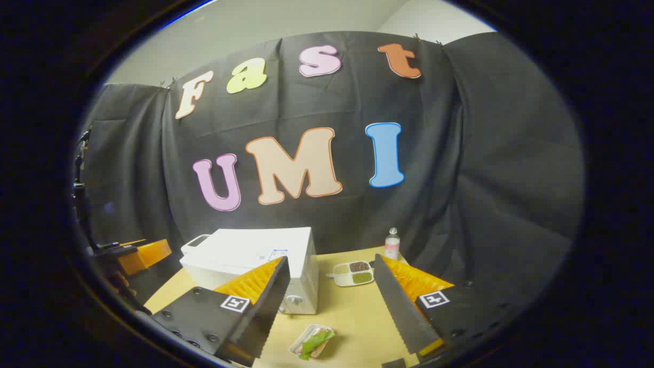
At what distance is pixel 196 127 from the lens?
0.62 m

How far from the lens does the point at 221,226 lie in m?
0.74

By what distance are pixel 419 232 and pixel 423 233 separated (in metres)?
0.04

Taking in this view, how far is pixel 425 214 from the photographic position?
74.8cm

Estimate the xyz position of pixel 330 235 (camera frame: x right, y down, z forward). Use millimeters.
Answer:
(17, 269, 753)

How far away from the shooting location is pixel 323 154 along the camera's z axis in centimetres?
67.2

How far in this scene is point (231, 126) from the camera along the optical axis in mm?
637

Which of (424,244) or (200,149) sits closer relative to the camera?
(200,149)

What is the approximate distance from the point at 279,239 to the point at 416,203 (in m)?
0.62

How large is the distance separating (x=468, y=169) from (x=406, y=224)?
0.46 meters

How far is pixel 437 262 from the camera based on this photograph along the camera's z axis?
0.77 metres

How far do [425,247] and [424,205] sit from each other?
0.31 m

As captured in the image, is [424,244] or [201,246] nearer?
[201,246]

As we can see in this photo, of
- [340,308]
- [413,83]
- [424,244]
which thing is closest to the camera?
[340,308]

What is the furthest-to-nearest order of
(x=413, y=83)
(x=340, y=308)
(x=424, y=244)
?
(x=424, y=244) → (x=413, y=83) → (x=340, y=308)

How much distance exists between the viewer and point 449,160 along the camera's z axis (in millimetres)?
688

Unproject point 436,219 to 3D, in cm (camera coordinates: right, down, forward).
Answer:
(58.2, 21.1, 76.2)

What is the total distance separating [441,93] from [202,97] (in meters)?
1.22

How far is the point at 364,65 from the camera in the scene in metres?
0.59

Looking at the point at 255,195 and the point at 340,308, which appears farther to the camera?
the point at 255,195

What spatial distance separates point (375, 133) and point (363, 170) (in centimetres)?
18.3

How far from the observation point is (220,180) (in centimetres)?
68.6

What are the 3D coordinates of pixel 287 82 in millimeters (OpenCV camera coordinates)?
(-173, -500, 605)
